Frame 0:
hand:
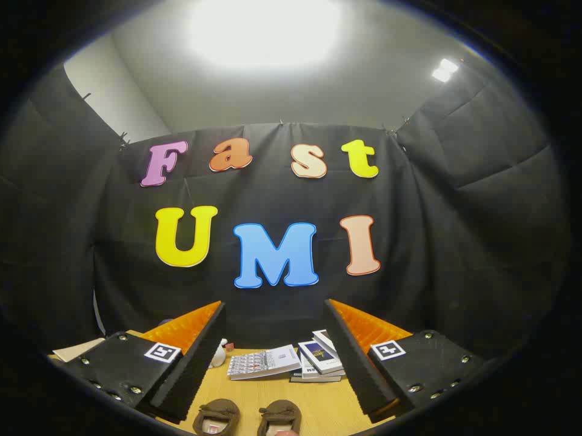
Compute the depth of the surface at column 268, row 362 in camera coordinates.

Along the camera's viewing axis, the surface at column 268, row 362 is 47.1 cm out.

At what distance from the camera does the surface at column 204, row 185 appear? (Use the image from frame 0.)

From the look of it, the surface at column 204, row 185 is 90.4 cm from the camera.

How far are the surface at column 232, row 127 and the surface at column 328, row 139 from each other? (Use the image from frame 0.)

The distance from the surface at column 232, row 127 to the surface at column 328, row 139 is 58.4 cm.

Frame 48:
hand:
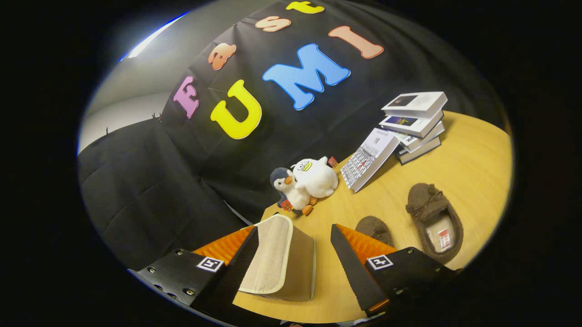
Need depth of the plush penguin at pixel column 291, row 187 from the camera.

The distance from the camera to the plush penguin at pixel column 291, row 187 is 59.0 cm.

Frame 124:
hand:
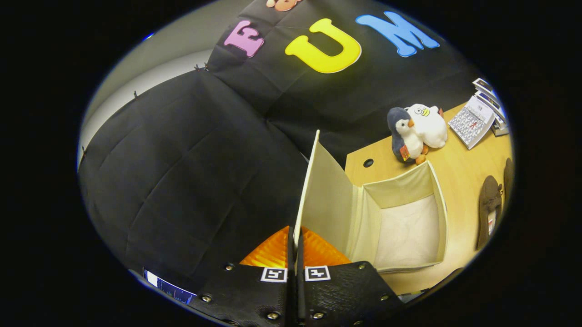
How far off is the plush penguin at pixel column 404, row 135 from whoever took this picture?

In this image, the depth of the plush penguin at pixel column 404, row 135 is roughly 39.1 cm.

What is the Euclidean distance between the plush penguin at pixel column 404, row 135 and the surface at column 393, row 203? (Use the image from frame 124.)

The distance of the plush penguin at pixel column 404, row 135 from the surface at column 393, row 203 is about 25.8 cm.

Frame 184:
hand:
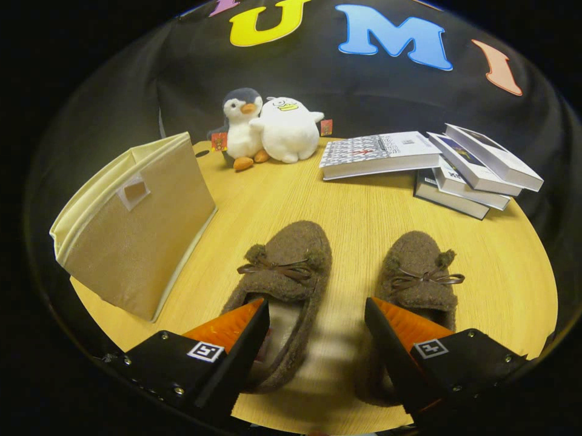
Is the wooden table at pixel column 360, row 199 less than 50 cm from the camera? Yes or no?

Yes

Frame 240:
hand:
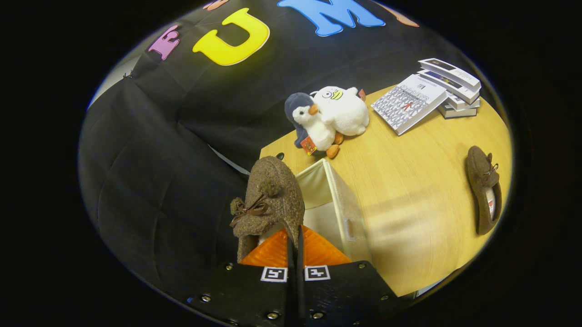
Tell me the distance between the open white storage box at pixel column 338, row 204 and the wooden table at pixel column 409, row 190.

distance from the open white storage box at pixel column 338, row 204 to the wooden table at pixel column 409, row 190 is roughly 22.1 cm

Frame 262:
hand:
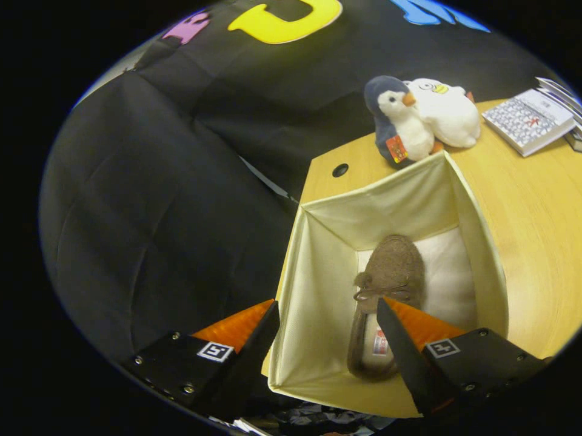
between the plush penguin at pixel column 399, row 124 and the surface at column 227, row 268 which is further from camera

In terms of distance to the camera, between the plush penguin at pixel column 399, row 124 and the surface at column 227, row 268 the larger belongs to the surface at column 227, row 268.

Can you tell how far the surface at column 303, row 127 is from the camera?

The distance from the camera to the surface at column 303, row 127 is 63.7 cm.

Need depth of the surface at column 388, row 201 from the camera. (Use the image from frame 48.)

From the look of it, the surface at column 388, row 201 is 35.1 cm from the camera.

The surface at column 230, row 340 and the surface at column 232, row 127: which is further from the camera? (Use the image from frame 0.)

When the surface at column 230, row 340 and the surface at column 232, row 127 are compared by camera distance, the farther is the surface at column 232, row 127.

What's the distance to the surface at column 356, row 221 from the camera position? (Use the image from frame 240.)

The camera is separated from the surface at column 356, row 221 by 24.2 cm.

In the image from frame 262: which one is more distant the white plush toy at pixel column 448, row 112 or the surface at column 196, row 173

Measured from the camera, the farther of the white plush toy at pixel column 448, row 112 and the surface at column 196, row 173 is the surface at column 196, row 173.

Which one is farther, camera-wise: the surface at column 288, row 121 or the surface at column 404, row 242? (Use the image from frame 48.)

Out of the surface at column 288, row 121 and the surface at column 404, row 242, the one further from the camera is the surface at column 288, row 121.

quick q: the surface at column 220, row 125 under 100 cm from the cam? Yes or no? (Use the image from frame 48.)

Yes

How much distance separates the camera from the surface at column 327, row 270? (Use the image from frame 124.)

Looking through the camera, the surface at column 327, row 270 is about 6.4 cm away.

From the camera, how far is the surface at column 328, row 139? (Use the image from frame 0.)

The distance from the camera to the surface at column 328, row 139 is 107.0 cm.

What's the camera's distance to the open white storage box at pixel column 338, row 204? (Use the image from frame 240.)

In camera coordinates, the open white storage box at pixel column 338, row 204 has a depth of 18.9 cm.

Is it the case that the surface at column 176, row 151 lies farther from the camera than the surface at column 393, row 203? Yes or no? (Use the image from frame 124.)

Yes

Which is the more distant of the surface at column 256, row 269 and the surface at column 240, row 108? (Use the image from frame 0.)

Comparing the surface at column 256, row 269 with the surface at column 240, row 108, the object at greater depth is the surface at column 240, row 108.

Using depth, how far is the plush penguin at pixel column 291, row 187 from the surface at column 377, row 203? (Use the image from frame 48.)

The plush penguin at pixel column 291, row 187 and the surface at column 377, row 203 sit about 33.2 cm from each other.

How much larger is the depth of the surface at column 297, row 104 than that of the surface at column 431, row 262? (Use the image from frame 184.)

The depth of the surface at column 297, row 104 exceeds that of the surface at column 431, row 262 by 27.0 cm.

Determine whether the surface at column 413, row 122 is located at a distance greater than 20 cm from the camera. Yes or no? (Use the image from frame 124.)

Yes

